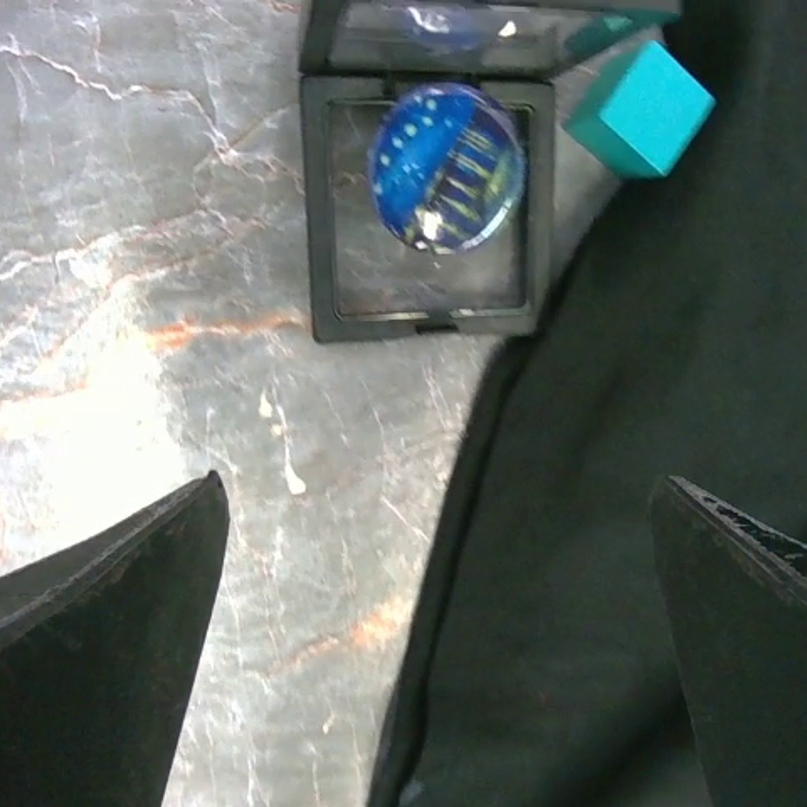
Only counting the approach direction, the teal cube at <641, 113> is forward of the fingertip plane by 4 in.
The left/right displacement of the teal cube at <641, 113> relative to the tool tip is 2 in right.
